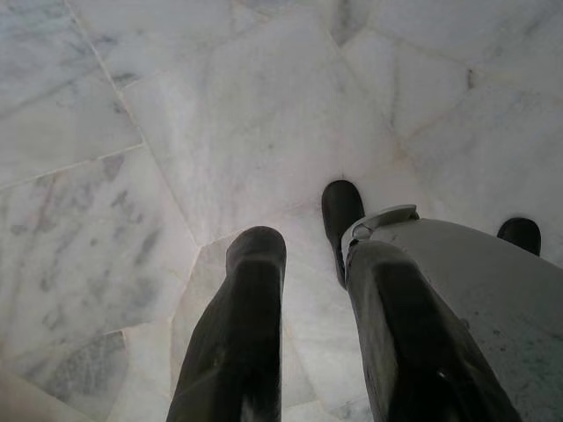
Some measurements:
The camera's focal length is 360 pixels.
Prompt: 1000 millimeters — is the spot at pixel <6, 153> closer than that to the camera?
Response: yep

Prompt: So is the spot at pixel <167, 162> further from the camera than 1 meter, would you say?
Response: nope

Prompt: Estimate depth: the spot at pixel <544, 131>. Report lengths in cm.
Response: It's roughly 60.2 centimeters from the lens.

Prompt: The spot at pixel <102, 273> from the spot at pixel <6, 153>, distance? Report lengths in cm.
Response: approx 28.8 centimeters

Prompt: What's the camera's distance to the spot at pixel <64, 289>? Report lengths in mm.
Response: Estimated at 666 millimeters.

